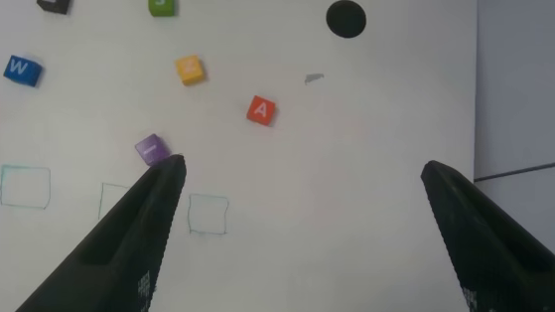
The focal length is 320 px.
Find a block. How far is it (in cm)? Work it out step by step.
Location: (24, 70)
Edge pixels: (18, 83), (27, 60)
Size in pixels = √((27 - 18)² + (83 - 60)²) = 25 px
Real size ≈ 3.1 cm
Distance = focal length × real size / size in pixels = 320 × 3.1 / 25 = 39.7 cm
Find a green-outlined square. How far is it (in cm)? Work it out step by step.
Location: (26, 180)
Edge pixels: (0, 185), (50, 188)
Size in pixels = √((50 - 0)² + (188 - 185)²) = 50 px
Real size ≈ 6.1 cm
Distance = focal length × real size / size in pixels = 320 × 6.1 / 50 = 39.0 cm
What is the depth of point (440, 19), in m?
0.48
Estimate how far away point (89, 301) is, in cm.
7.2
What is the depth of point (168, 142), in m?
0.42
